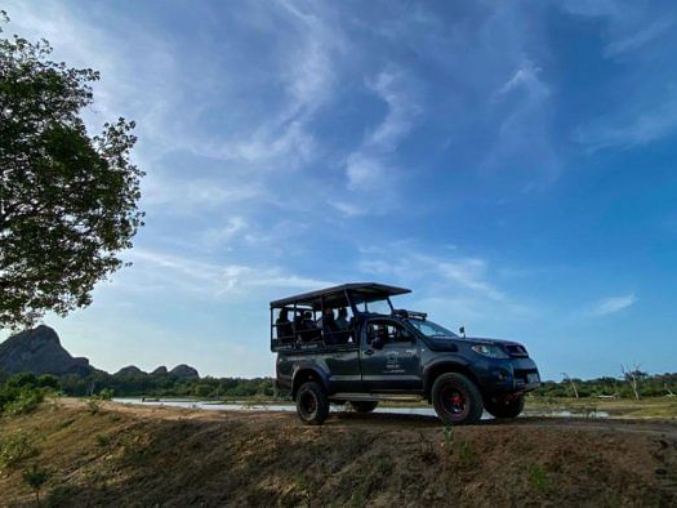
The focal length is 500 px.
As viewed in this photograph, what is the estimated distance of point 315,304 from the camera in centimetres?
1416

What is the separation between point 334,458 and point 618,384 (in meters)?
60.0

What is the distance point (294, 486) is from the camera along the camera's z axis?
9.75 meters

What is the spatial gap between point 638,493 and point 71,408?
27.0m

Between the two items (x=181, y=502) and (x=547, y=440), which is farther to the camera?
(x=181, y=502)

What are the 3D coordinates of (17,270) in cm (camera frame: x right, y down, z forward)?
(-1241, 63, 1874)

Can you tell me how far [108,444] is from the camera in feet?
56.1

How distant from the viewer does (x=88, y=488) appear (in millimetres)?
14036

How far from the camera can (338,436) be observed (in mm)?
10830

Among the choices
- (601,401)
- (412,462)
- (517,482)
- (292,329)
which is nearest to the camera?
(517,482)

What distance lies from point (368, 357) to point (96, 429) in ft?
44.2

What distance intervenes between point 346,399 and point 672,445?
685 cm

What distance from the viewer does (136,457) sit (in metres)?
14.7

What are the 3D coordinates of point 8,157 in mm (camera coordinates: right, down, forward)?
(-11080, -3218, 16259)

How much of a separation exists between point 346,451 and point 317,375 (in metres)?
3.09

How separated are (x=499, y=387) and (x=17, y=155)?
1650 centimetres

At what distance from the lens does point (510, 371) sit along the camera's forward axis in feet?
33.7

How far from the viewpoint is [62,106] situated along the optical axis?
18368 mm

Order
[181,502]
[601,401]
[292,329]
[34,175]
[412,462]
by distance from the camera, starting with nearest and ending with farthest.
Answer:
[412,462]
[181,502]
[292,329]
[34,175]
[601,401]

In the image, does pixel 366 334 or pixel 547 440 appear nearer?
pixel 547 440

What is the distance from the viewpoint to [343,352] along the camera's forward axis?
12.6 meters

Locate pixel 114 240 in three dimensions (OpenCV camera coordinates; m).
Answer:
(-9.21, -0.55, 20.13)

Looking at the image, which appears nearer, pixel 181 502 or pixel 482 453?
pixel 482 453
